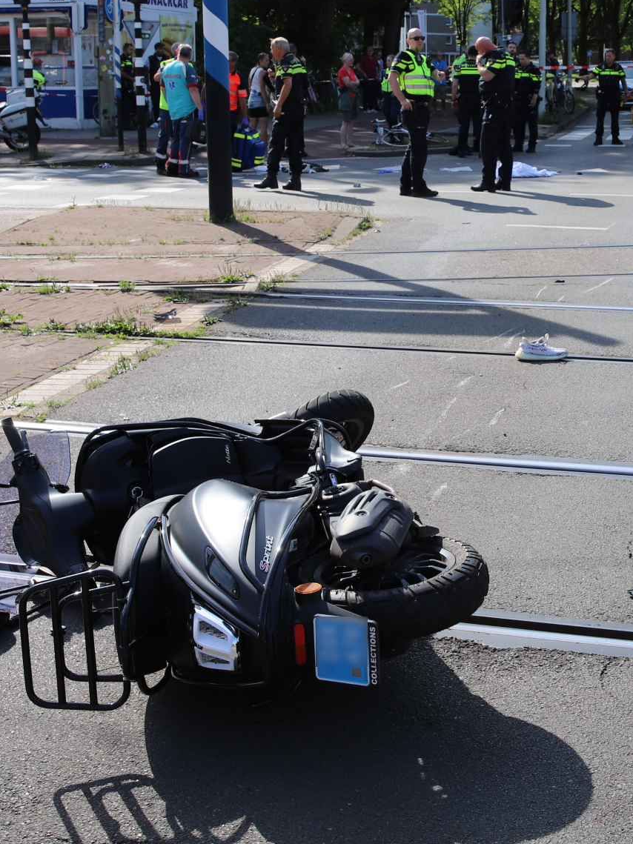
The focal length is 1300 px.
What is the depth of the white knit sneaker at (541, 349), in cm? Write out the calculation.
Opposite edges: (514, 355), (567, 352)
Physical span across the line of sight ≈ 29.8 cm
Apparent span = √((567 - 514)² + (355 - 352)²) = 53 px
Distance from the camera = focal length · physical span / apparent span = 1300 · 29.8 / 53 = 730.9 cm
